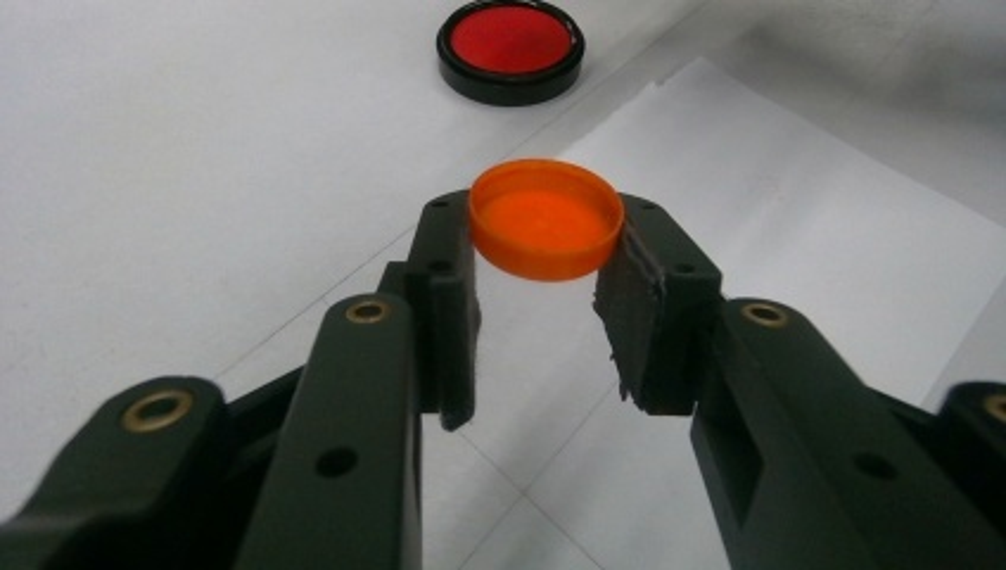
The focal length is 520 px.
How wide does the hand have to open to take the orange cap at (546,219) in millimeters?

About 32 mm

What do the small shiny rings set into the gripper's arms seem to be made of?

Brass-coloured metal

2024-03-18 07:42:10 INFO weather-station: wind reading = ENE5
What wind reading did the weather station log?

The weather station logged a wind reading of ENE5.

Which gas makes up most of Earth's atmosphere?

Nitrogen

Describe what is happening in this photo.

A dark two-fingered gripper is holding a shallow round orange cap between its fingertips. Beyond it, a round red object with a black rim rests on a pale surface, and white sheets of paper lie below.

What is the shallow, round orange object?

A cap or lid

